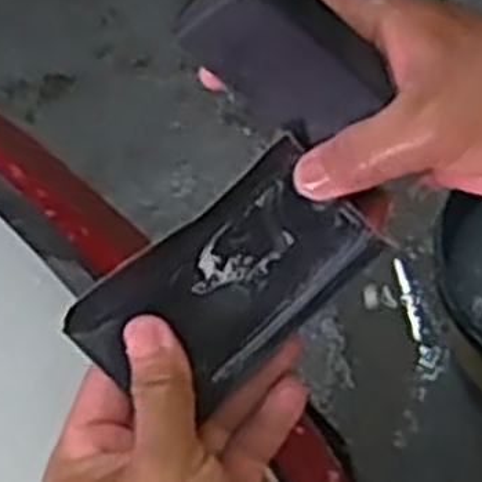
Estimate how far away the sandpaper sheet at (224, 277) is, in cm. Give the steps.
Edges: (85, 353), (303, 147)
True size ~ 11.8 cm
Apparent size = sqrt((303 - 85)**2 + (353 - 147)**2) = 300 px
Focal length ~ 1100 px
Distance from the camera = focal length * true size / apparent size = 1100 * 11.8 / 300 = 43.3 cm
